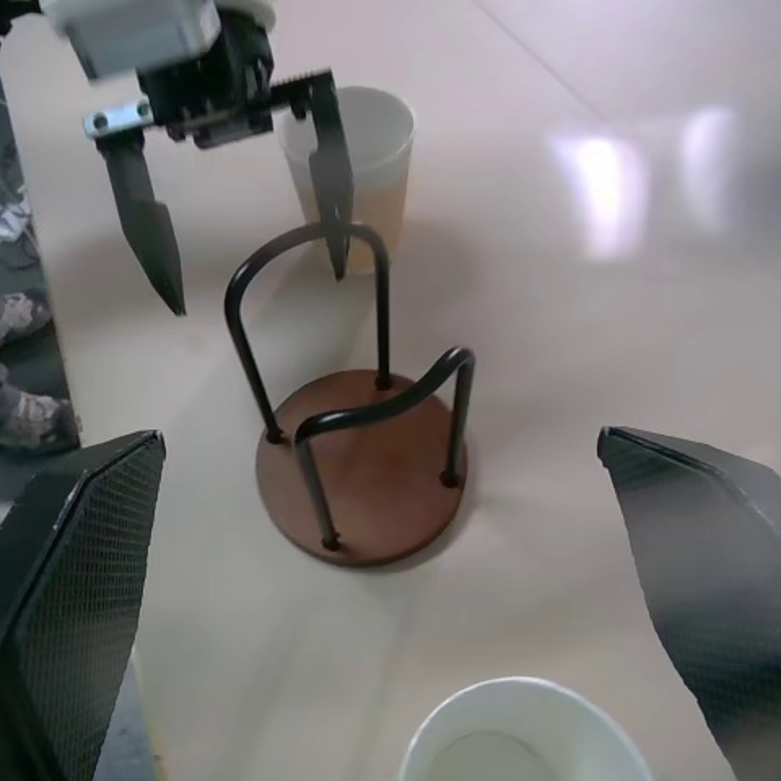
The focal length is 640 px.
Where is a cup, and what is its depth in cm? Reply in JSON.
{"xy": [505, 728], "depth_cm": 24.4}
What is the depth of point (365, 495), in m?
0.31
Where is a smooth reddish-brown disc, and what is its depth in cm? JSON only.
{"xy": [389, 500], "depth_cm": 31.1}
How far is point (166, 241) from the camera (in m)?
0.28
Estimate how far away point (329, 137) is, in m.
0.26
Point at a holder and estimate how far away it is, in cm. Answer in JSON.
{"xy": [357, 492], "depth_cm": 31.3}
